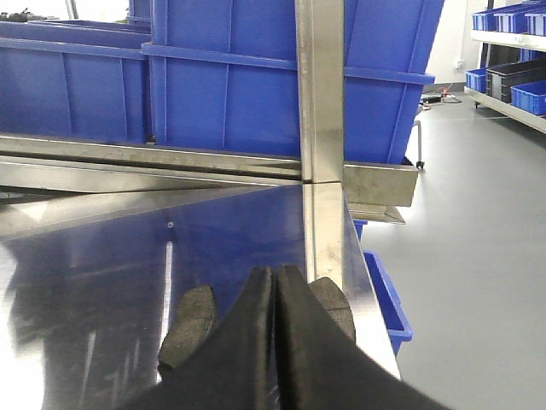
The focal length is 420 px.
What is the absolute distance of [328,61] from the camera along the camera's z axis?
592 millimetres

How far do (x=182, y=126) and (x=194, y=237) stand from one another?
276mm

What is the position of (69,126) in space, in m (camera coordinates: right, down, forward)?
(-0.371, -0.121, 0.770)

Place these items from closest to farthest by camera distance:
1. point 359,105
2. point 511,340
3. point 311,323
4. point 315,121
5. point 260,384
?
point 260,384 → point 311,323 → point 315,121 → point 359,105 → point 511,340

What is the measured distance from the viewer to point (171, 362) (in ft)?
1.02

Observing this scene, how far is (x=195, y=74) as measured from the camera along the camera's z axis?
0.69 m

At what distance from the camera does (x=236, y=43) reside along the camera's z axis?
67.3cm

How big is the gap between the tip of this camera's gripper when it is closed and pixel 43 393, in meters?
0.27

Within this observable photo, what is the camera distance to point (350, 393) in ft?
0.20

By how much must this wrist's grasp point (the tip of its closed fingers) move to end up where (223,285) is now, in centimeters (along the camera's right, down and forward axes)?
(-5.0, 6.1, 29.8)

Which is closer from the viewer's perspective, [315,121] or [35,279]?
[35,279]

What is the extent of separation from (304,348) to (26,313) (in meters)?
0.40

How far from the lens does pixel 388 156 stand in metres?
0.75

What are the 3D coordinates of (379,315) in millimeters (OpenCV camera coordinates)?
(89, 103, 358)

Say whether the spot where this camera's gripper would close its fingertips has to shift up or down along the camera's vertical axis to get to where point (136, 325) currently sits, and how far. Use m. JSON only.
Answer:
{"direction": "down", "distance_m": 0.084}

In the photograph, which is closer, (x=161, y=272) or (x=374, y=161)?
(x=161, y=272)

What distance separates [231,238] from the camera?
0.51 meters

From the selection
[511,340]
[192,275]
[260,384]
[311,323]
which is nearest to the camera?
[260,384]

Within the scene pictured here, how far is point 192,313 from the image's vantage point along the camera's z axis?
14.09 inches

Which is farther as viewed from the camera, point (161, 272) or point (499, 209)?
point (499, 209)

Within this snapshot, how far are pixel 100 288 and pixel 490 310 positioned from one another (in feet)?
4.98

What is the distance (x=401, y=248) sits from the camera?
1.96 m

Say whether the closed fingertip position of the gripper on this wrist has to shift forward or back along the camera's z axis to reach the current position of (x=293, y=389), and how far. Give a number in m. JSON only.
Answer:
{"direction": "back", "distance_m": 0.048}

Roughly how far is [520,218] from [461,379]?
1.20 metres

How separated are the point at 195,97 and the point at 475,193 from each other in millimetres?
2182

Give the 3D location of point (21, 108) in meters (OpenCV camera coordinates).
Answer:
(-0.450, -0.151, 0.757)

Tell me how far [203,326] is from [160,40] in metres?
0.49
